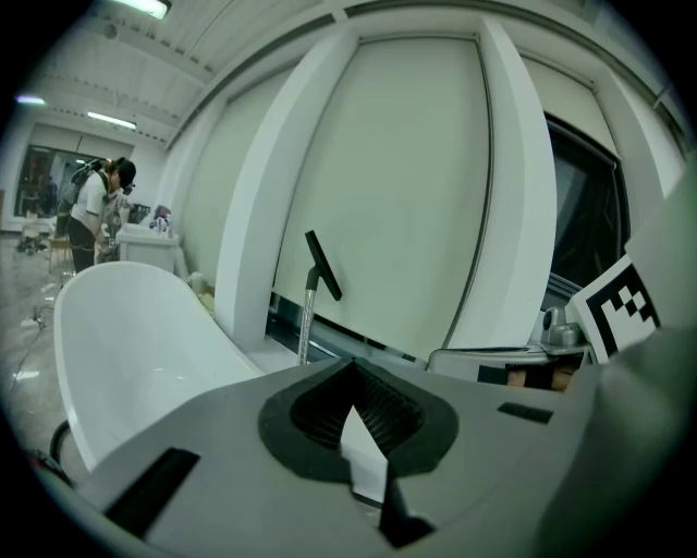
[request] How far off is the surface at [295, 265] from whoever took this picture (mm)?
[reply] 712
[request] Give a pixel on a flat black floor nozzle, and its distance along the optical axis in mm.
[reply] [322, 265], 539 millimeters
